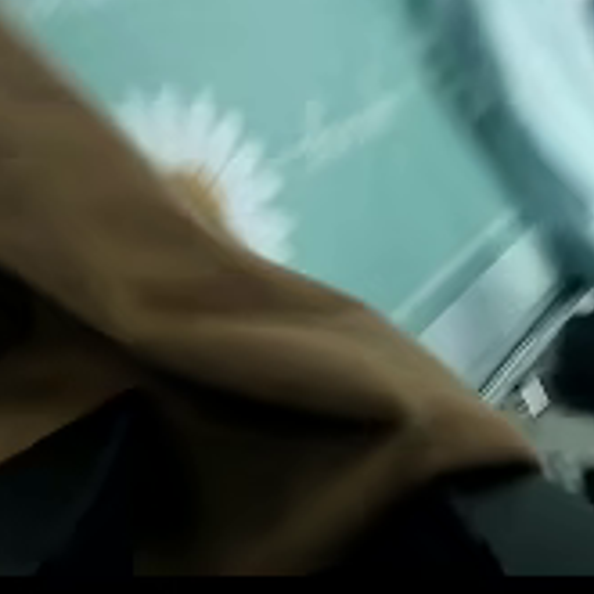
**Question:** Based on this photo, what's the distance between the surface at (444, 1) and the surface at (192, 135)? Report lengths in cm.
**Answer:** Estimated: 26.4 centimetres.

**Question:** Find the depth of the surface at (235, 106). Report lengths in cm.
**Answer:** The camera is 44.5 centimetres from the surface at (235, 106).

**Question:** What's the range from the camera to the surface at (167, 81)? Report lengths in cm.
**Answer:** The camera is 41.9 centimetres from the surface at (167, 81).

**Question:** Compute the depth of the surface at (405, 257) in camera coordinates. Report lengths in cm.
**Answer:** Its depth is about 50.9 centimetres.

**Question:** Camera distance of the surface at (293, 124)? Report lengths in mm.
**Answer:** Estimated at 471 millimetres.

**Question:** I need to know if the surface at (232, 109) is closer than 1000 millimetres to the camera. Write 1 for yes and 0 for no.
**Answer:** 1

